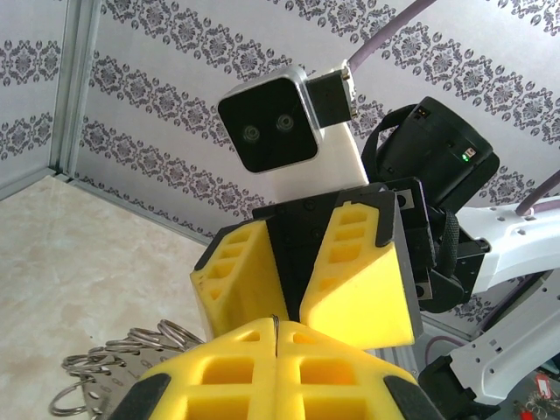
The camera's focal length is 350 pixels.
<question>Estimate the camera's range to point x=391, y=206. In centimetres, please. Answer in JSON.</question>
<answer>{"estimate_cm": 13.2}</answer>
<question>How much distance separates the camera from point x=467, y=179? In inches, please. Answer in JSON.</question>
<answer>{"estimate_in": 9.0}</answer>
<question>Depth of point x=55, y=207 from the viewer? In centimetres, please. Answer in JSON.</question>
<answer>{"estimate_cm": 60.0}</answer>
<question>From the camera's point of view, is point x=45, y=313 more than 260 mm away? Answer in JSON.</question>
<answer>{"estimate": true}</answer>
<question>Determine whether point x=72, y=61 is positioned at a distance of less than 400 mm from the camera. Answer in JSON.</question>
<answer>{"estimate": false}</answer>
